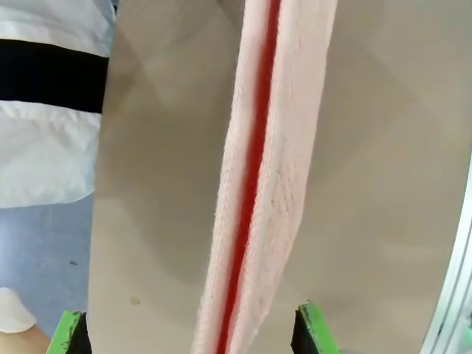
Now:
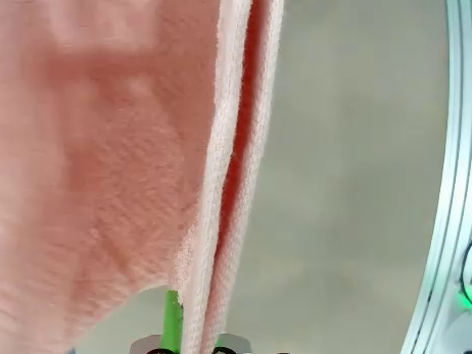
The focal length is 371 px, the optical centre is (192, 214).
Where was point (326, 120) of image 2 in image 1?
[354, 153]
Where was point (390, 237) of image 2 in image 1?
[407, 269]
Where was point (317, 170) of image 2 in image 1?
[342, 200]
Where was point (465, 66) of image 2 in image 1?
out of view
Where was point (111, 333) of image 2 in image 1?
[128, 341]
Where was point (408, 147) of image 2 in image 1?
[430, 183]
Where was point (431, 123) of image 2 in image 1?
[454, 162]
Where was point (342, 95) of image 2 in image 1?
[371, 129]
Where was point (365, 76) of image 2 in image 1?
[394, 111]
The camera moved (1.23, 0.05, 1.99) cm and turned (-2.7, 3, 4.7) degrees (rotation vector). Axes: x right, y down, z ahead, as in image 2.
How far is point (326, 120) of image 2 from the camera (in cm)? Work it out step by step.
Match in image 1: (354, 153)
Lens distortion: too large to triangulate
Depth by eye: about 48.3 cm
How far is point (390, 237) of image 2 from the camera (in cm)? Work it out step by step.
Match in image 1: (407, 269)
Lens distortion: too large to triangulate
Depth by eye: about 49.0 cm
